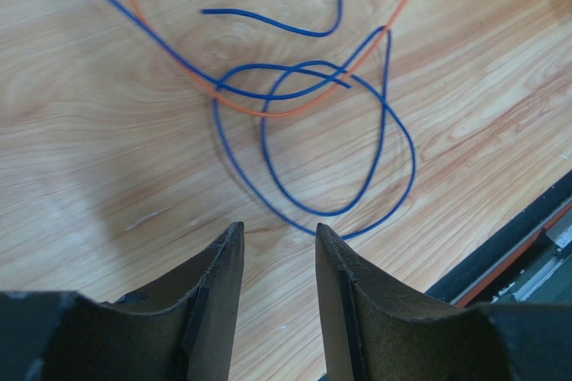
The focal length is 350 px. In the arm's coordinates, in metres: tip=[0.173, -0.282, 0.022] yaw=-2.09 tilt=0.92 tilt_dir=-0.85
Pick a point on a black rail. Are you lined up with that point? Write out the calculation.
Black rail: pixel (535, 240)
Going straight down, the gripper lands at: (267, 230)
Gap right in the image ≈ 0.212 m
Gap up in the image ≈ -0.018 m
Image right, in the arm's axes = (cos(yaw), sin(yaw)) = (cos(-2.09), sin(-2.09)) = (-0.496, -0.868)
Image up, in the arm's axes = (-sin(yaw), cos(yaw)) = (0.868, -0.496)
Move = gap right · image right + gap up · image up = 0.212 · (-0.496, -0.868) + (-0.018) · (0.868, -0.496) = (-0.121, -0.175) m
Goal = tip + move = (0.173, -0.282) + (-0.121, -0.175) = (0.052, -0.457) m
Distance to move = √((-0.121)² + (-0.175)²) = 0.213 m
Lined up (within 0.02 m)? 0.213 ≥ 0.02, so no
